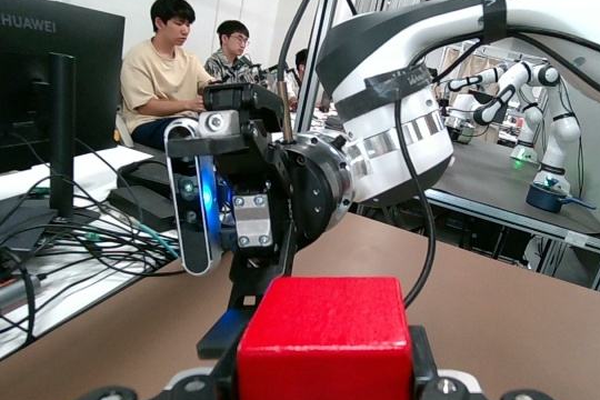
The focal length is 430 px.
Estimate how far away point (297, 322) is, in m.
0.13
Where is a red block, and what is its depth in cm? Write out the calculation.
Location: (325, 352)
Edge pixels: (238, 362), (410, 362)
Size in pixels = 410 - 238 = 172 px
Real size ≈ 4.6 cm
Distance from the camera = focal length × real size / size in pixels = 430 × 4.6 / 172 = 11.5 cm
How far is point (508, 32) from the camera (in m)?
0.38
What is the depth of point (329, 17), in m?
1.19
